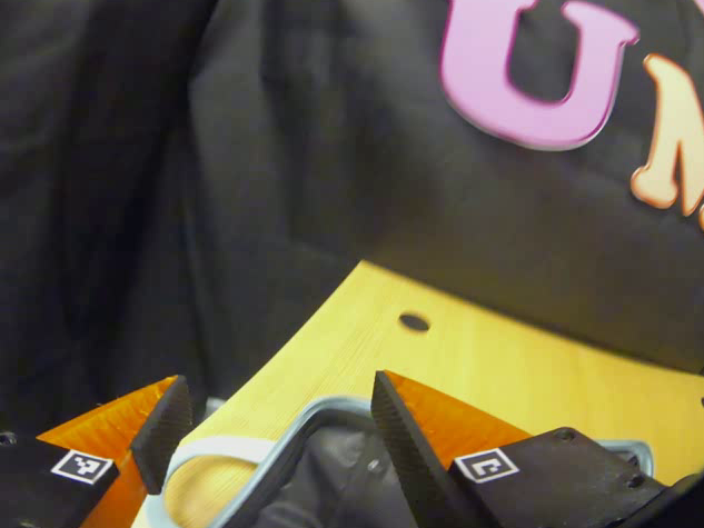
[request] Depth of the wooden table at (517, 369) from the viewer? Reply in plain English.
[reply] That's 498 millimetres.
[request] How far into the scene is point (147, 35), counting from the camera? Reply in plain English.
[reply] The camera is 405 millimetres from point (147, 35).
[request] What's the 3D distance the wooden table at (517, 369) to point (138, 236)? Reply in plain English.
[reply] Approximately 757 millimetres.
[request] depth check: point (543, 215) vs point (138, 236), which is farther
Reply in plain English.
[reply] I think point (138, 236).
